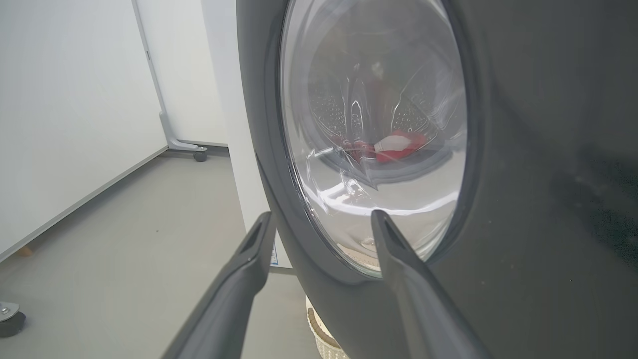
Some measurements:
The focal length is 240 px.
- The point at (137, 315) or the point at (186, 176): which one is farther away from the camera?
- the point at (186, 176)
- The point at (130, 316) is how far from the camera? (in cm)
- 43.7 cm
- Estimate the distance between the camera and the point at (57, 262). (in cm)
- 47.8 cm
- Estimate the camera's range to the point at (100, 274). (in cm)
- 48.2 cm
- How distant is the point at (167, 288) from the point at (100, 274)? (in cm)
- 14.3 cm
